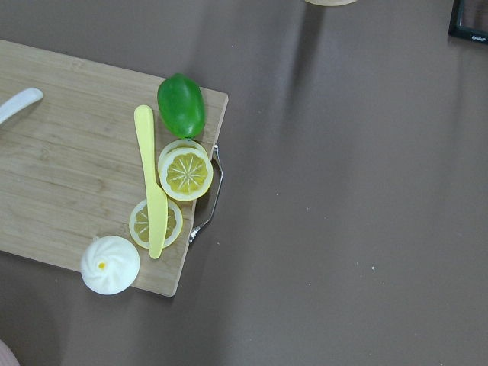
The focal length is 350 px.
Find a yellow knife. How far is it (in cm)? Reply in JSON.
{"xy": [142, 113], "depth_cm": 41.0}
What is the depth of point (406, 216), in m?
0.411
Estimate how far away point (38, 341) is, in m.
0.387
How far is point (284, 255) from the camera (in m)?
0.404
